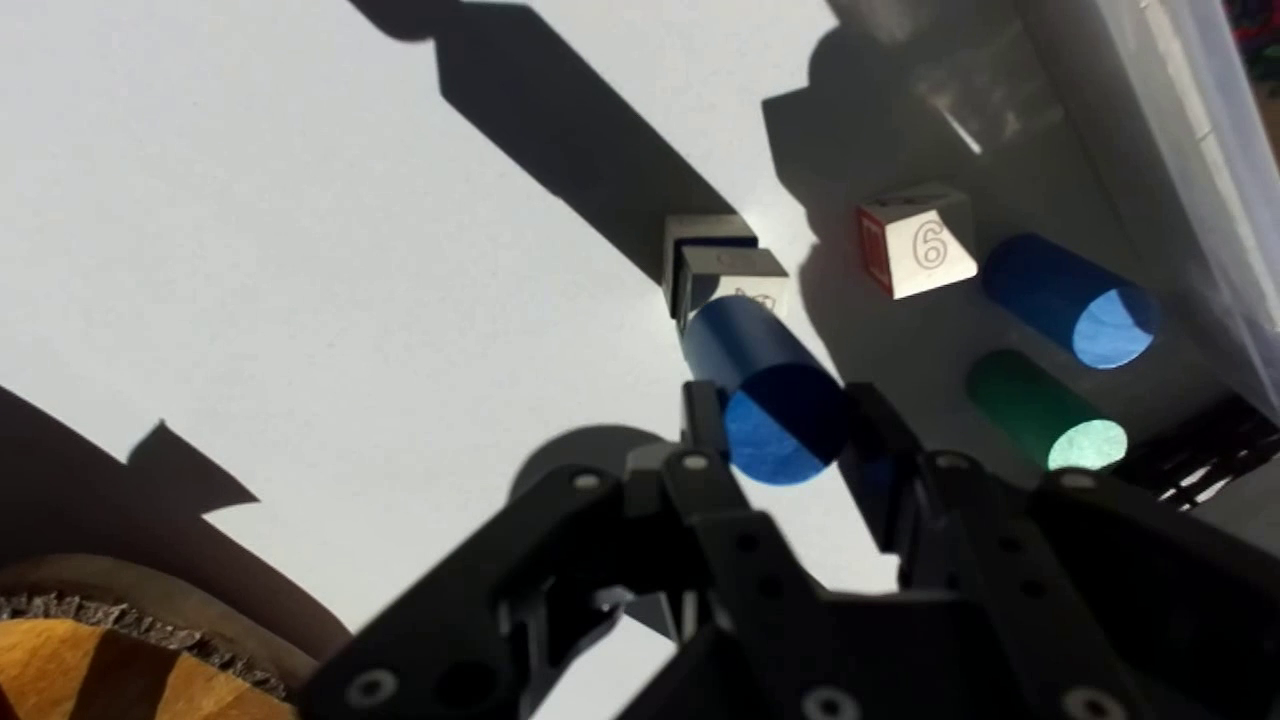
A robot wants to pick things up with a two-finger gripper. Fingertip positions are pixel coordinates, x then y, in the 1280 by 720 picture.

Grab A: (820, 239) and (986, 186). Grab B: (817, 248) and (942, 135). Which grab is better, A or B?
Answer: A

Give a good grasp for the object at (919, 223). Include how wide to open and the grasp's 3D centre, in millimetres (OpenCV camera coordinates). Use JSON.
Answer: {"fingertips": [[835, 253], [976, 206]], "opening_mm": 54, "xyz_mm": [96, -49, 272]}

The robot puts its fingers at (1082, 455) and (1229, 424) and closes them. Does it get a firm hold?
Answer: No

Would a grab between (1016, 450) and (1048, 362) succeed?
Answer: Yes

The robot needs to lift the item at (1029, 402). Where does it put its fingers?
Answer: [[968, 416], [1111, 391]]

